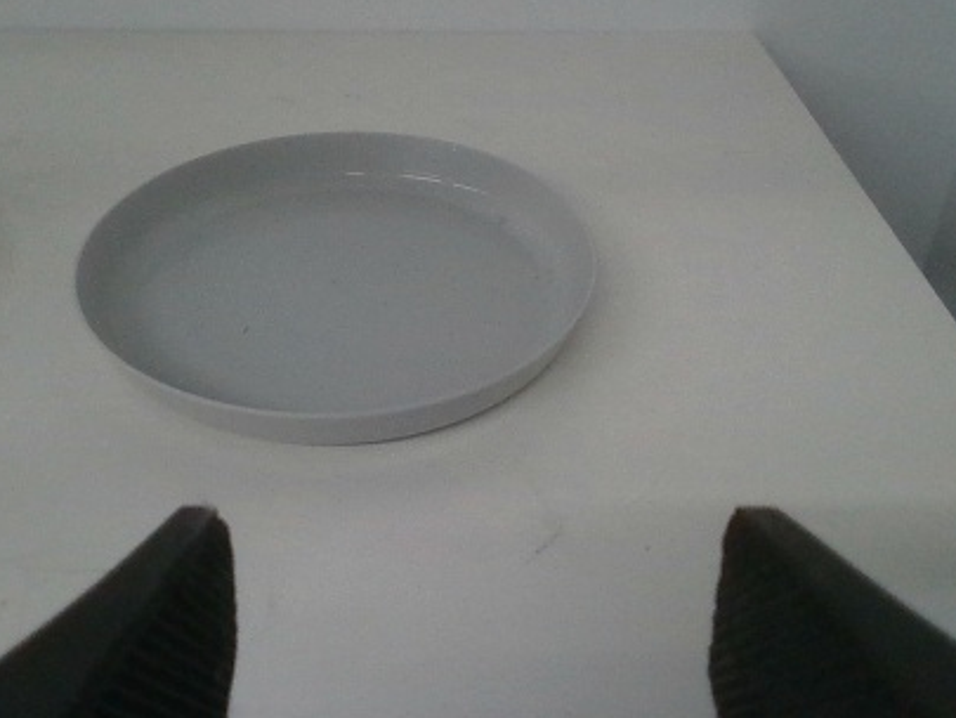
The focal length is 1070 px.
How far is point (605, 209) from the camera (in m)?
0.46
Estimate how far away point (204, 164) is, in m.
0.44
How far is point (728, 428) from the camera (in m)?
0.35
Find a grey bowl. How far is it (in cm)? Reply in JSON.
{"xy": [336, 282], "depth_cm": 41.0}
